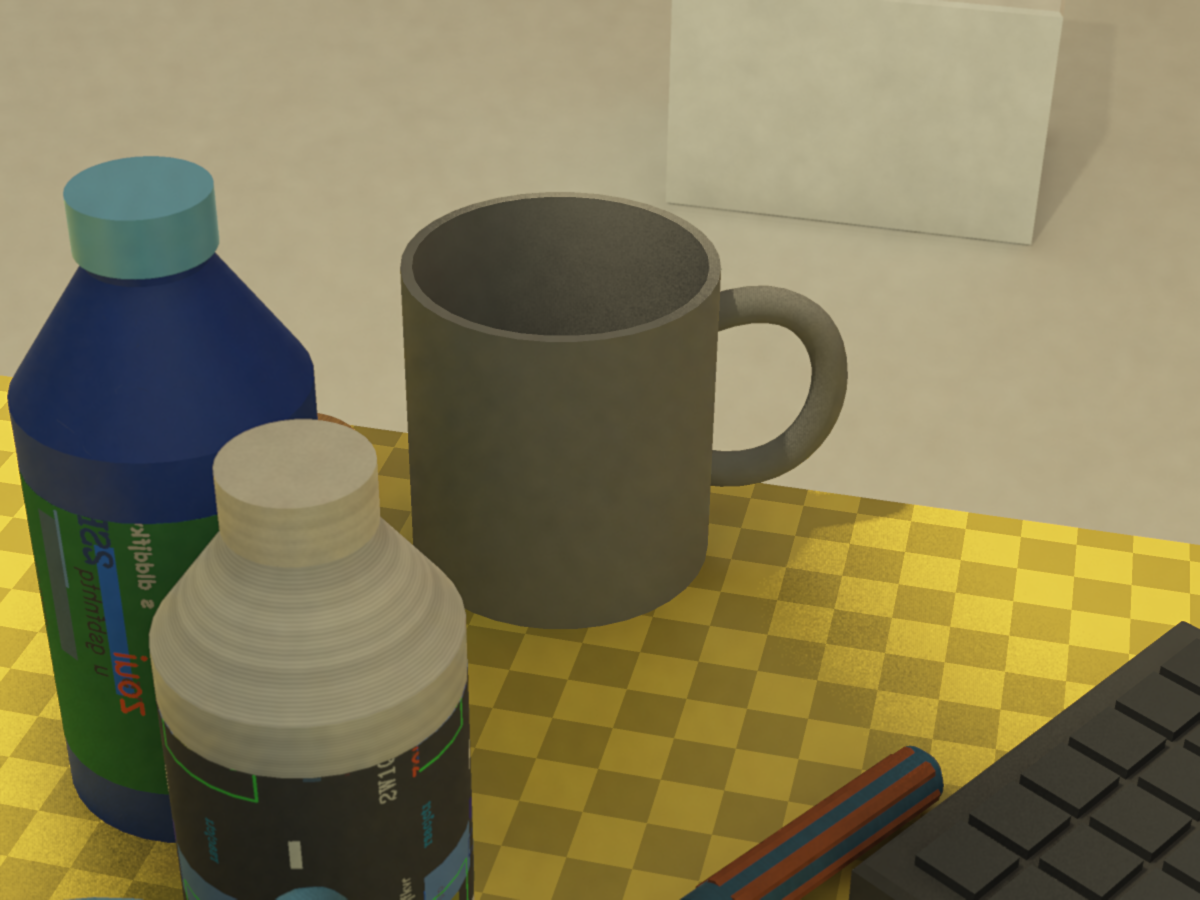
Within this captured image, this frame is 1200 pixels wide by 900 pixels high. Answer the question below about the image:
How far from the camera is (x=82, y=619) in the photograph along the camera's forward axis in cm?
43.8

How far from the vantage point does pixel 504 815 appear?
477mm

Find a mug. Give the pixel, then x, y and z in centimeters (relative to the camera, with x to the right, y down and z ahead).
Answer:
[581,423], at (-0.5, -0.7, 50.2)

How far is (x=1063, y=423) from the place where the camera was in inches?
69.66

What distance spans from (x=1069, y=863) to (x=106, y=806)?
0.217 meters

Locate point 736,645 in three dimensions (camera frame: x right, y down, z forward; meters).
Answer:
(0.035, 0.051, 0.531)

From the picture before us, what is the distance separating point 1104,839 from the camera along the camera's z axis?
44.8cm

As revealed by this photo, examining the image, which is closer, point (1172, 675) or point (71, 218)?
point (71, 218)

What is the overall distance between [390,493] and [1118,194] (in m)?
1.701

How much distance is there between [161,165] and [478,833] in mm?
168

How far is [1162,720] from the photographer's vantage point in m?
0.482

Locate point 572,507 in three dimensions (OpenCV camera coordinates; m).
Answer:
(-0.007, 0.014, 0.515)

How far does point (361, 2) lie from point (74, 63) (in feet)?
1.254

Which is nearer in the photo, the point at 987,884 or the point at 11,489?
the point at 987,884

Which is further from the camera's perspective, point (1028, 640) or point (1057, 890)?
point (1028, 640)

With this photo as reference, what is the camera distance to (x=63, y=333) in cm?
41.8

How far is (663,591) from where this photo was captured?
54.3 cm

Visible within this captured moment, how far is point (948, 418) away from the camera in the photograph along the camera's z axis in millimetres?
1774
